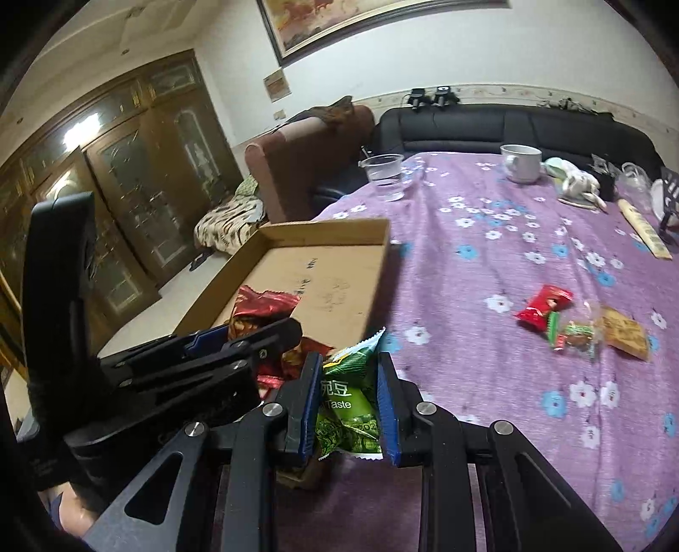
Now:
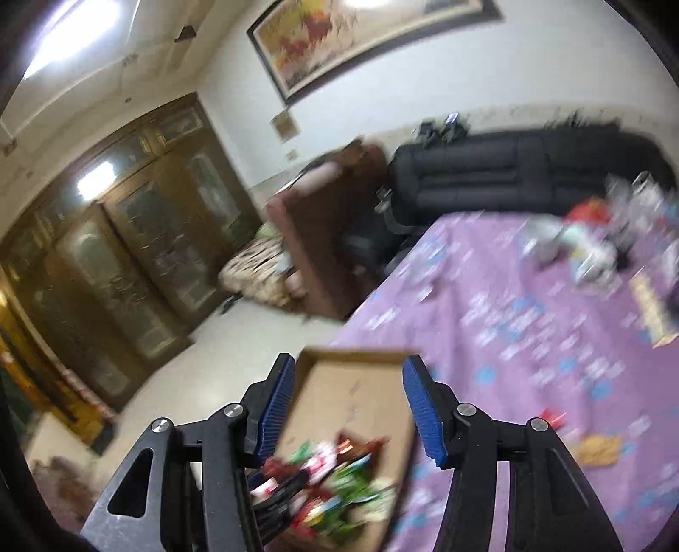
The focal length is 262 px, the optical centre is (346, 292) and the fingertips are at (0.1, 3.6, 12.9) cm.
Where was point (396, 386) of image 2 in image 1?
[360, 261]
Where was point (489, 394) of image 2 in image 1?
[471, 268]
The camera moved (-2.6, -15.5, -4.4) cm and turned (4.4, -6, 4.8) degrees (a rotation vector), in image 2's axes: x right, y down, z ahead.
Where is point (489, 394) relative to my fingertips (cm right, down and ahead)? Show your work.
Same point in image 1: (471, 268)
Lens distortion: too large to triangulate
Estimated depth: about 29.0 cm
Right of the camera: about 18.9 cm
Down from the camera: about 13.5 cm
From the fingertips = (right, down, depth) - fingertips = (18.9, 13.5, 29.0) - (0.1, 3.6, 12.9) = (18.8, 9.9, 16.1) cm
Is that point where the fingertips would close? no
